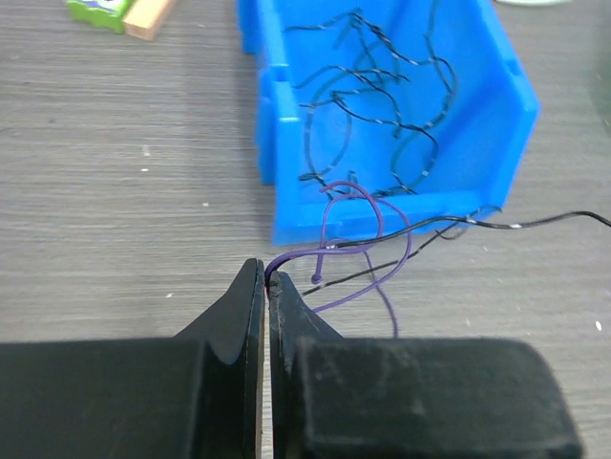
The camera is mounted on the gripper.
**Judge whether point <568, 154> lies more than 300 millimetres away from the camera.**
Yep.

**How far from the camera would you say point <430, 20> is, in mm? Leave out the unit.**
307

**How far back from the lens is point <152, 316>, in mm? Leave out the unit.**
268

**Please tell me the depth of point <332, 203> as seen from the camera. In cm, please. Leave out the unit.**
25.5

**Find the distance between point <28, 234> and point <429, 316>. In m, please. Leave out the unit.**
0.291

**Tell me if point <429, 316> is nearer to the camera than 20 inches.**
Yep.

